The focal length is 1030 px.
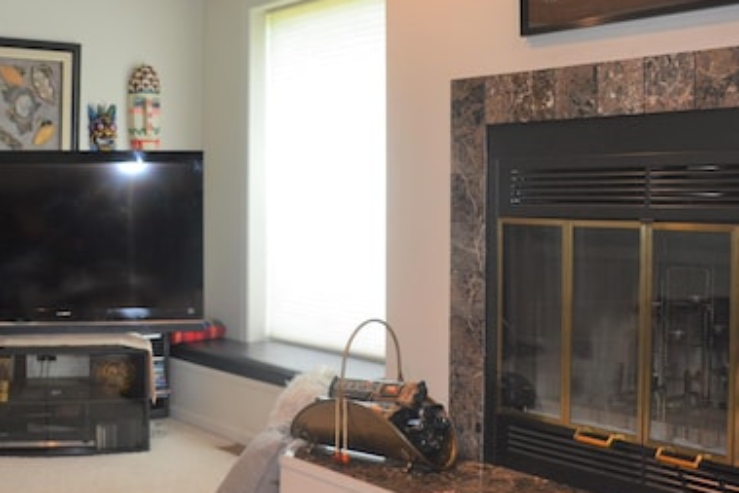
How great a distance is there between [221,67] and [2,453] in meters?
2.27

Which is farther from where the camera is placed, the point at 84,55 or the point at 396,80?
the point at 84,55

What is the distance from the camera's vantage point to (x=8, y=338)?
461 centimetres

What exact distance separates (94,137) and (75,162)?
76 cm

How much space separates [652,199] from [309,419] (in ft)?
4.25

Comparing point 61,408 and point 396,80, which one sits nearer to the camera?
point 396,80

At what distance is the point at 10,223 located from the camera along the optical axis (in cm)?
445

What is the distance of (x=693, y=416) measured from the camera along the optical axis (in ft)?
9.15

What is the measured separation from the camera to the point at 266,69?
5.30 m

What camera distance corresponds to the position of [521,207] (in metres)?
3.14

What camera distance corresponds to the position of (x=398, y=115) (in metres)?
3.49

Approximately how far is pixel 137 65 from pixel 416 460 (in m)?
3.09

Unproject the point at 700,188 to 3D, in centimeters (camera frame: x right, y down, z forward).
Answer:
(84, -15, 271)

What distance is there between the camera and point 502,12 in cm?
316

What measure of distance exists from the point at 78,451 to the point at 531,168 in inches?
101

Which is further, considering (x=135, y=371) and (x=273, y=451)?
(x=135, y=371)

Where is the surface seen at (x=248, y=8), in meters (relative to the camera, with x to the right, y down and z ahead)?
(-0.62, -1.22, 5.19)

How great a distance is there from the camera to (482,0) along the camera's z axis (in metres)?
3.21

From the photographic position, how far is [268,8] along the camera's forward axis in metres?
5.18

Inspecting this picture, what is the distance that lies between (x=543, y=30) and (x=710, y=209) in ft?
2.35

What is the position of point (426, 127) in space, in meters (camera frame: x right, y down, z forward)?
(0.18, -0.39, 3.40)
